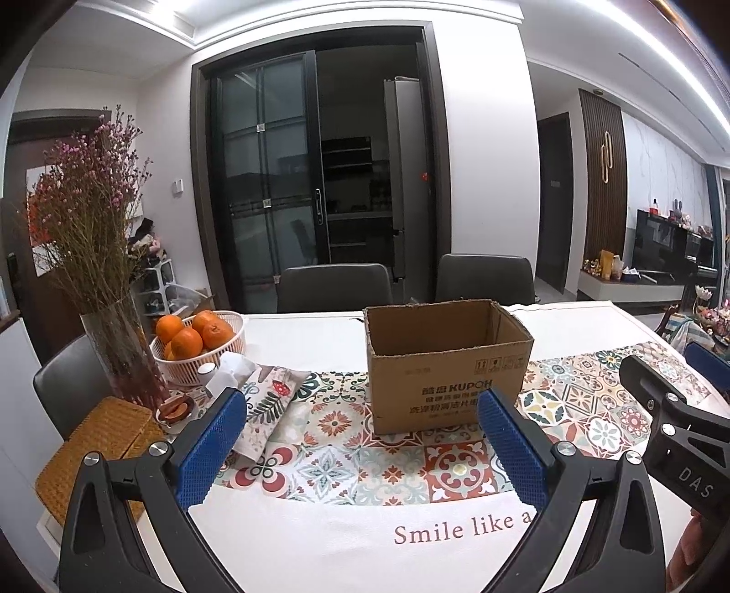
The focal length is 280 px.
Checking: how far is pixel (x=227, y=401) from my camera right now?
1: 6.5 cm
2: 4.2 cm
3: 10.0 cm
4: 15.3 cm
3
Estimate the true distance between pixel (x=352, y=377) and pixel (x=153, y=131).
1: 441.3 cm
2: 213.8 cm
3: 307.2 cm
2
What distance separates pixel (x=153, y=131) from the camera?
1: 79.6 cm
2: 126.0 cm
2
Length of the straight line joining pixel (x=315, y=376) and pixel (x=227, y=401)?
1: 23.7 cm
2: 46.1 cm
2
